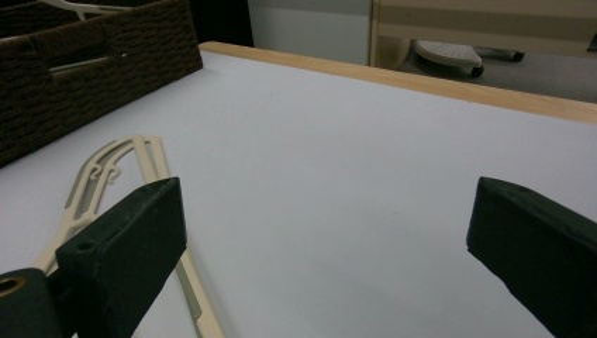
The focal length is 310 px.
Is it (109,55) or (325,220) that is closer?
(325,220)

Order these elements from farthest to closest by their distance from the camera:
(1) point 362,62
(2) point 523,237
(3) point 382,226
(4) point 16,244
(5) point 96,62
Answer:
(1) point 362,62 → (5) point 96,62 → (4) point 16,244 → (3) point 382,226 → (2) point 523,237

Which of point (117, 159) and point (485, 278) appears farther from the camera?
point (117, 159)

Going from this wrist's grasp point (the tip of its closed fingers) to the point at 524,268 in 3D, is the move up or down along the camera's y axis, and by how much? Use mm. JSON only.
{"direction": "down", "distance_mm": 18}

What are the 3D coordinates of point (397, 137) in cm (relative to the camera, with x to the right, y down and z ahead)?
(11.2, -3.5, 34.2)

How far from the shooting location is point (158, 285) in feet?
0.254

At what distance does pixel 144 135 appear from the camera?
0.393m

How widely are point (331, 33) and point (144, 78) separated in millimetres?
1245

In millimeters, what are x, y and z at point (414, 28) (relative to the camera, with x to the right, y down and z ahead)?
(519, -622, 1353)

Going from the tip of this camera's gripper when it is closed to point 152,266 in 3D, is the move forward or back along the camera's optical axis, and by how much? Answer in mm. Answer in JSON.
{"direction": "back", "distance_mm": 38}

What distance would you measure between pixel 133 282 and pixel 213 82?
18.75 inches

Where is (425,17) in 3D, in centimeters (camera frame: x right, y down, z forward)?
(54.8, -64.7, 130.3)

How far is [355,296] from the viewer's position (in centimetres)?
20.9

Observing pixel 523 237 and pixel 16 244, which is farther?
pixel 16 244

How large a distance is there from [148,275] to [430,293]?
19.1 centimetres

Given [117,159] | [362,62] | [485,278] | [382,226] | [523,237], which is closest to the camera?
[523,237]

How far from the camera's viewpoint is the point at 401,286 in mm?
211

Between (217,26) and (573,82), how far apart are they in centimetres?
180.8

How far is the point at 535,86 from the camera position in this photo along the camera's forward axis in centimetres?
155.8

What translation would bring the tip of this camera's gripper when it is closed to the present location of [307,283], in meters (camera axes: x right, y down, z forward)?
(-0.002, 0.076, 0.107)

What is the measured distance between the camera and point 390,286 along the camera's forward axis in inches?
8.34

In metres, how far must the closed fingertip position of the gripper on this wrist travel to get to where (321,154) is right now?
0.221

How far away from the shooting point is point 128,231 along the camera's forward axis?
66 millimetres

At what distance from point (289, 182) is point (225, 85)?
0.258 metres

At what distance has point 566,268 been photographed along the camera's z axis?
65mm

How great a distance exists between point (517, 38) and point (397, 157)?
1.222 metres

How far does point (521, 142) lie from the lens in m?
0.314
